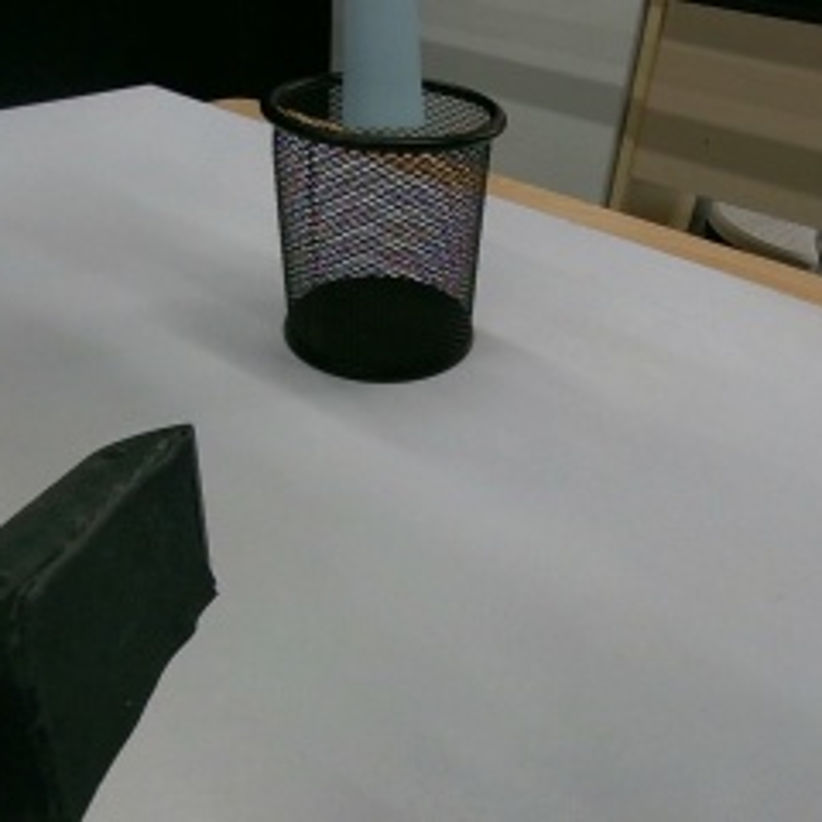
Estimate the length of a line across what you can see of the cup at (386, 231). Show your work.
Real size: about 7.5 cm
Edge pixels: (278, 224), (476, 237)
Size in the image = sqrt((476 - 278)^2 + (237 - 224)^2) = 198 px
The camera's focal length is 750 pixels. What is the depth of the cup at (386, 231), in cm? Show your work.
Depth = focal length * real size / size in the image = 750 * 7.5 / 198 = 28.4 cm
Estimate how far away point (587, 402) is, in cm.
30.2
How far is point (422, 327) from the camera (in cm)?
29.5
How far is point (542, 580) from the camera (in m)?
0.224
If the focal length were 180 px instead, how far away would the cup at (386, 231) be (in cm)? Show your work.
Depth = focal length * real size / size in the image = 180 * 7.5 / 198 = 6.8 cm
